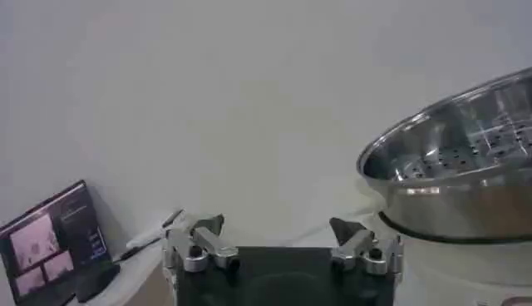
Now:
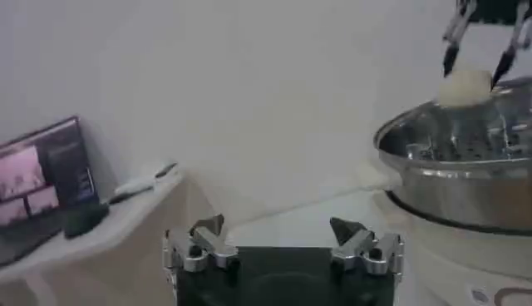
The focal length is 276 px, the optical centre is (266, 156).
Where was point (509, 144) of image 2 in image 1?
[492, 146]
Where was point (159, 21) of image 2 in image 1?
[148, 81]
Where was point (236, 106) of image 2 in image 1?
[230, 147]
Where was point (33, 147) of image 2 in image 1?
[46, 215]
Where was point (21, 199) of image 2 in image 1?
[38, 268]
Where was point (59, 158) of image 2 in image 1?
[70, 222]
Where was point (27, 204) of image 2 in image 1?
[45, 271]
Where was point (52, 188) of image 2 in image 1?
[66, 252]
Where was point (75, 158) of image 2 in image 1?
[85, 220]
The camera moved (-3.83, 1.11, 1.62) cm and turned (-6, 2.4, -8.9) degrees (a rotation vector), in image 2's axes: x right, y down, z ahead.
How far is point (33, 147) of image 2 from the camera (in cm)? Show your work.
Match in image 1: (46, 215)
Lens distortion: small
Without the rotation = (46, 215) rotated by (6, -2.4, 8.9) degrees = (24, 151)
Disparity in x = 24 - 33 = -9 px, too small to triangulate
Depth by eye ≈ 80.6 cm
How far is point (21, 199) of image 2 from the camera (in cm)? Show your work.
Match in image 1: (38, 268)
Lens distortion: small
Without the rotation = (38, 268) rotated by (6, -2.4, 8.9) degrees = (13, 202)
Disparity in x = 13 - 21 = -8 px, too small to triangulate
Depth by eye ≈ 81.7 cm
